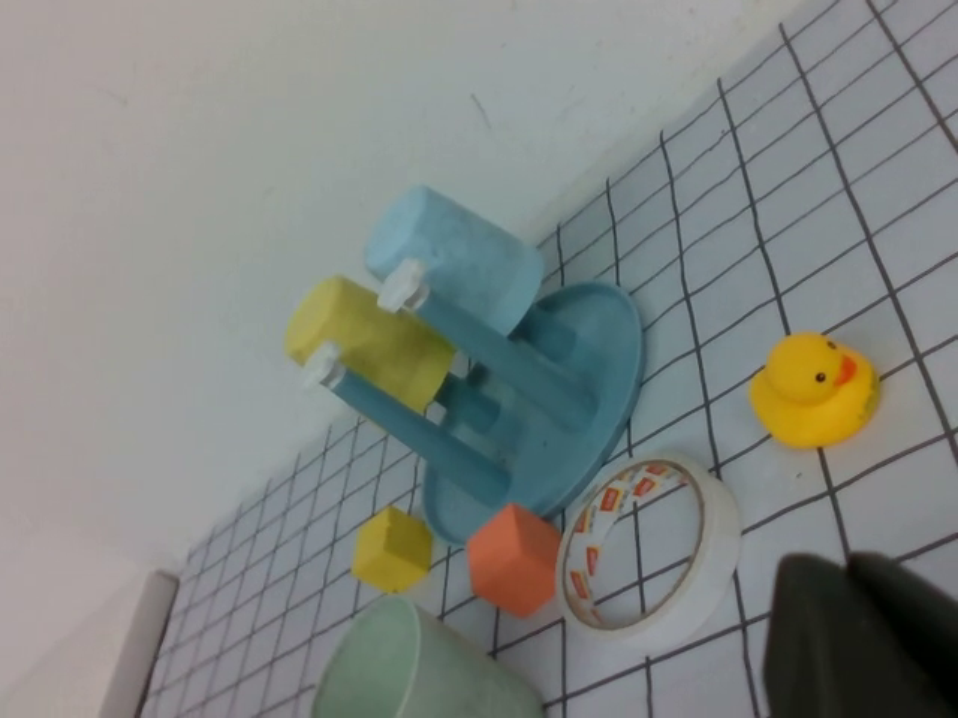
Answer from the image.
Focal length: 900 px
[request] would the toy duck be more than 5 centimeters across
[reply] No.
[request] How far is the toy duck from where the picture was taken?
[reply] 30.2 centimeters.
